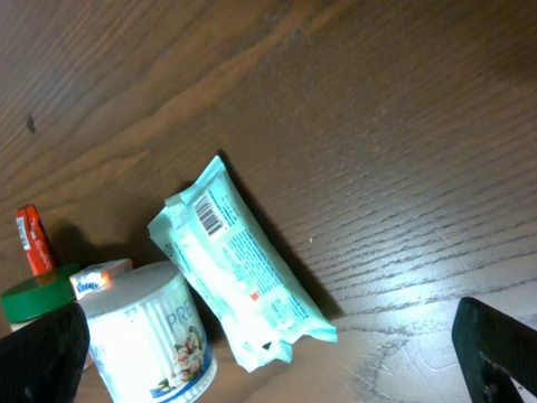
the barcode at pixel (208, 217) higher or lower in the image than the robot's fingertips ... higher
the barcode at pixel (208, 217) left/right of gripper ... left
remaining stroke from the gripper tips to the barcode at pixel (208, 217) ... 135 mm
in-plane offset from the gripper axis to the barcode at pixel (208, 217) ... left by 36 mm, down by 36 mm
